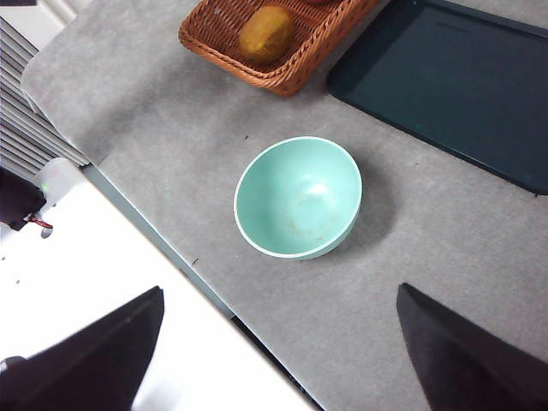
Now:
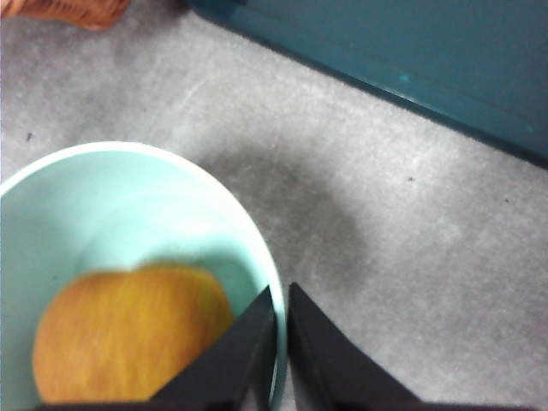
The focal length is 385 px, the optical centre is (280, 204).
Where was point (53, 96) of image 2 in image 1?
[260, 122]
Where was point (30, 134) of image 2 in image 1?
[246, 136]
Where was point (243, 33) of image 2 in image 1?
[352, 104]
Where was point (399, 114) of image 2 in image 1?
[415, 140]
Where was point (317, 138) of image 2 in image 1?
[379, 146]
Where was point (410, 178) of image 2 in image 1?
[416, 163]
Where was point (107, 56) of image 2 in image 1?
[289, 108]
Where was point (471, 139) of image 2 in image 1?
[443, 151]
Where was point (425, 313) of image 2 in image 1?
[416, 212]
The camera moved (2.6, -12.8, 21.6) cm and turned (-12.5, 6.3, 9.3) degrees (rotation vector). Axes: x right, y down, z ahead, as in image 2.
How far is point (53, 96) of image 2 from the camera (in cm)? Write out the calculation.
Match in image 1: (260, 122)
Lens distortion: small
Corrected for the turn = (260, 122) rotated by (12.5, -6.3, -9.3) degrees = (193, 35)
Parallax in x = 193 − 53 = 140 px
Pixels from centre = 193 − 280 = -87 px
Depth = (focal length × move right − pixels from centre × move ahead) ÷ parallax = (385 × 2.6 − (-87) × 21.6) ÷ 140 = (1001 − (-1879.2)) ÷ 140 = 2880.2 ÷ 140 = 20.6 cm
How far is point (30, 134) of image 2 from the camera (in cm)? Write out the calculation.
Match in image 1: (246, 136)
Lens distortion: small
Corrected for the turn = (246, 136) rotated by (12.5, -6.3, -9.3) degrees = (180, 53)
Parallax in x = 180 − 30 = 150 px
Pixels from centre = 180 − 280 = -100 px
Depth = (focal length × move right − pixels from centre × move ahead) ÷ parallax = (385 × 2.6 − (-100) × 21.6) ÷ 150 = (1001 − (-2160)) ÷ 150 = 3161 ÷ 150 = 21.1 cm
